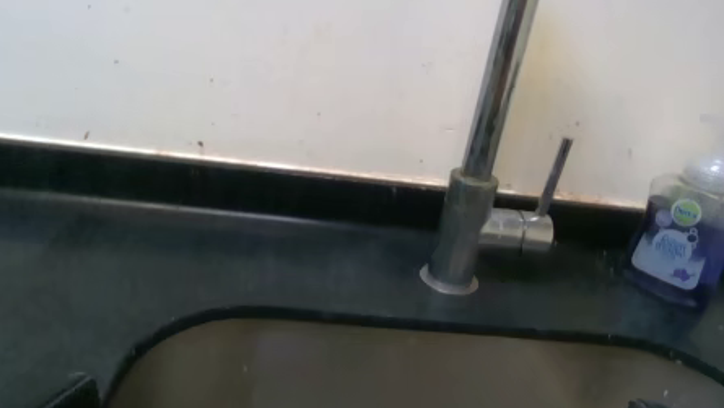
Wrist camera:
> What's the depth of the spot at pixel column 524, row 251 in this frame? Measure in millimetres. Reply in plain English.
Around 413 mm.
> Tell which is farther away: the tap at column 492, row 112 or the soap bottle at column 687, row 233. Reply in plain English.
I think the soap bottle.
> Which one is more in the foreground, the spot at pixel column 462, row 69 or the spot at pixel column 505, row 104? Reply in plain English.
The spot at pixel column 505, row 104 is in front.
